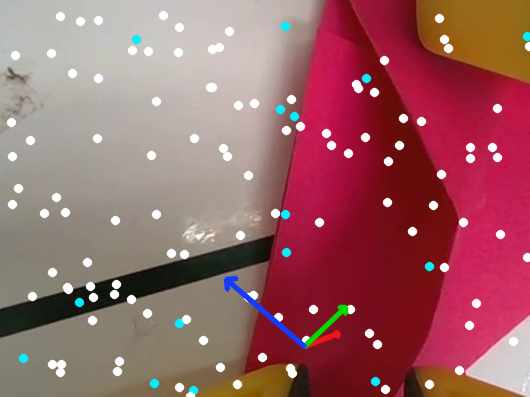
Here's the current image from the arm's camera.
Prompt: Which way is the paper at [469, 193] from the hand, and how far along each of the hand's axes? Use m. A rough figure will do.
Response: It's 0.02 meters to the right, 0.02 meters up and 0.03 meters forward.

